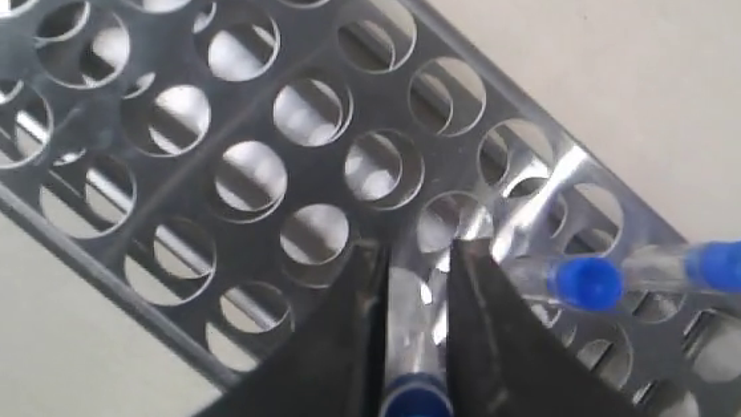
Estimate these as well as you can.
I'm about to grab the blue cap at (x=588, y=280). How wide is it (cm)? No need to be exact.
Roughly 1 centimeter.
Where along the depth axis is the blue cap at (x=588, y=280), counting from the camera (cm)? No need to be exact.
14 centimeters or so.
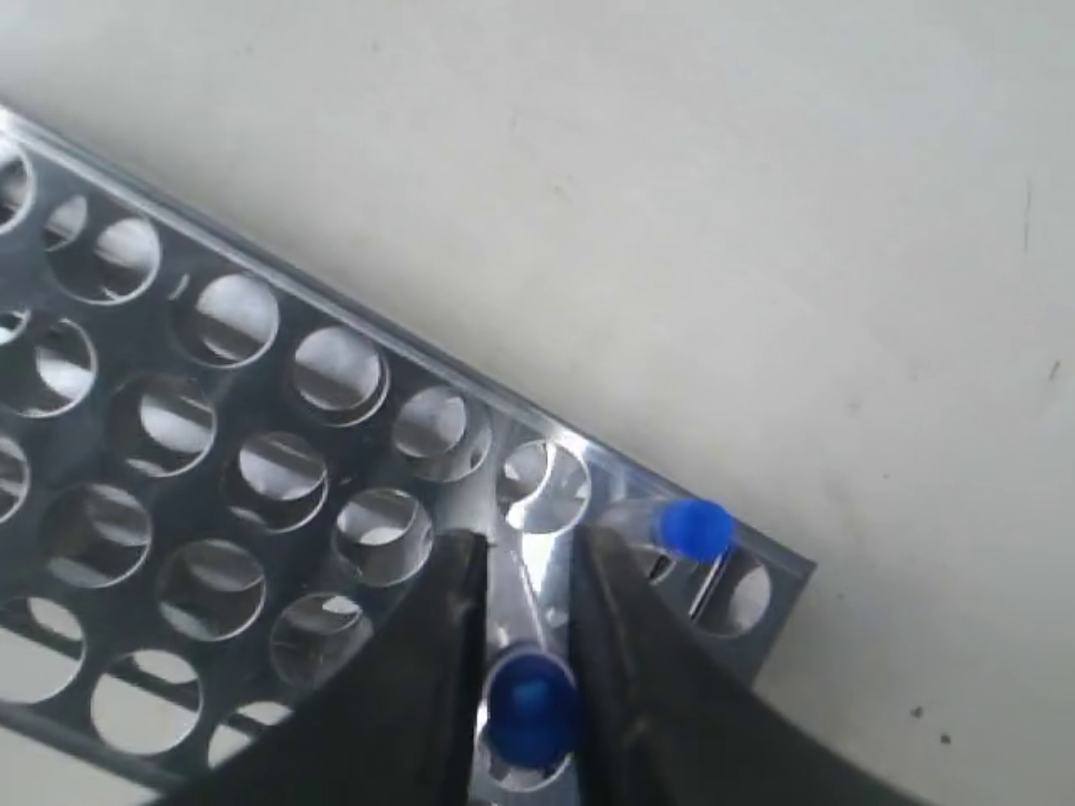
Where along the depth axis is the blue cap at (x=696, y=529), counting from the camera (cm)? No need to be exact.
16 centimeters or so.
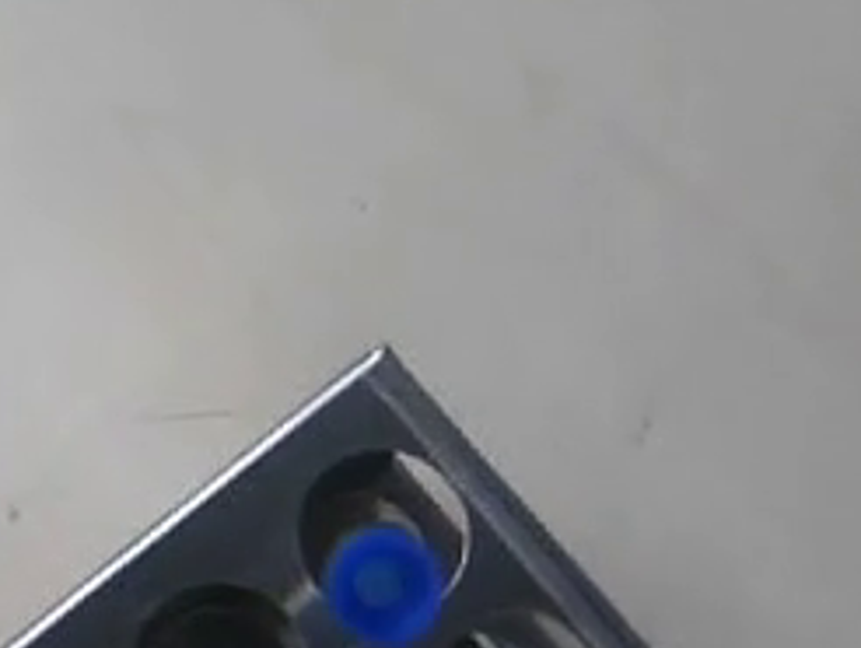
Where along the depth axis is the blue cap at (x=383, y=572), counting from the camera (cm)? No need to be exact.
17 centimeters or so.
